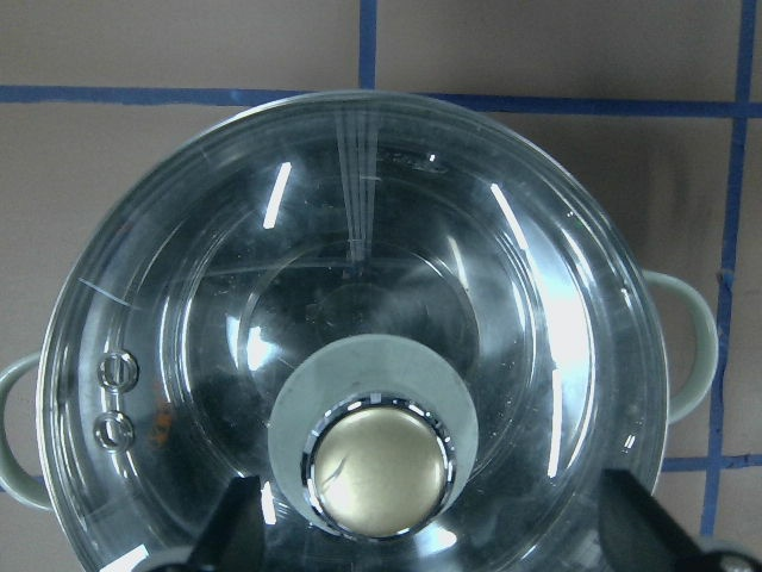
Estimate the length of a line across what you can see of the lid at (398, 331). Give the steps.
Physical span ~ 23.5 cm
Edge pixels: (49, 331), (660, 331)
Span in the image = 660 - 49 = 611 px
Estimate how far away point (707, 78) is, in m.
0.346
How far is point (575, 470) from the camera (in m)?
0.240
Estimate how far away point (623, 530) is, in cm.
13.1
